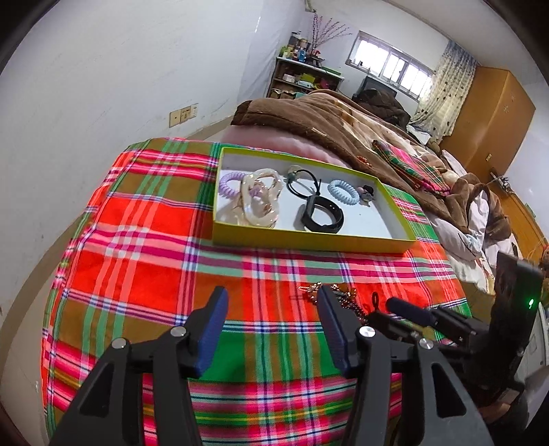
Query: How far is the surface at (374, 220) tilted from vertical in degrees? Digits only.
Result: 89
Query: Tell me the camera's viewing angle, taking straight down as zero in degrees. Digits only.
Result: 46
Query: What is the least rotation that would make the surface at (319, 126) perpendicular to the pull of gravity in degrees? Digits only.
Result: 14
